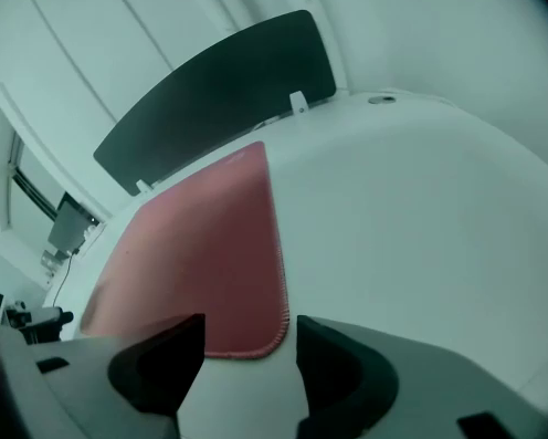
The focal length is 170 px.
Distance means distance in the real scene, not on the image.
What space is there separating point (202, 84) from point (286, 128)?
25.2 cm

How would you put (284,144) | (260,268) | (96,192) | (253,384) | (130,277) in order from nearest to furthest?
(253,384) → (260,268) → (130,277) → (284,144) → (96,192)

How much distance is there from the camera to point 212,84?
353 millimetres

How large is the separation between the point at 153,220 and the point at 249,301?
1.047 ft

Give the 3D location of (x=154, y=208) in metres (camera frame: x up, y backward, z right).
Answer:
(0.033, -0.363, -0.307)

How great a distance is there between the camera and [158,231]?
0.269 metres

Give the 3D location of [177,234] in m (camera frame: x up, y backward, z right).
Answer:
(-0.023, -0.235, -0.152)

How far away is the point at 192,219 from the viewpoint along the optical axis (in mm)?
249

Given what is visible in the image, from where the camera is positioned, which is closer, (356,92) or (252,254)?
(252,254)

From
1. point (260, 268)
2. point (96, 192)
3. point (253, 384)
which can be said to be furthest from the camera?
point (96, 192)

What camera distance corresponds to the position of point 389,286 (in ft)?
0.339

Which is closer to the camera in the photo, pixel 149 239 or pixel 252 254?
pixel 252 254

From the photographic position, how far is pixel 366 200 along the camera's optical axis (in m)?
0.161

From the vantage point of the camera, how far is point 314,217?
0.558 ft

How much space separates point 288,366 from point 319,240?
0.103 m

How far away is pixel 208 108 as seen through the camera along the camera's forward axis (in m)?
0.394

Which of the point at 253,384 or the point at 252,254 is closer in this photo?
the point at 253,384

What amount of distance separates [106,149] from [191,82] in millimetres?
377

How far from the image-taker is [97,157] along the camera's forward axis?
0.384 metres

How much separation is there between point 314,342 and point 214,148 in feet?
1.763

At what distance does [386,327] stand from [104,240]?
77.6 centimetres

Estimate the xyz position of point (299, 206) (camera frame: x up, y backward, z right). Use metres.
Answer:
(0.015, -0.188, 0.029)

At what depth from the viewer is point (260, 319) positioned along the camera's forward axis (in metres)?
0.117
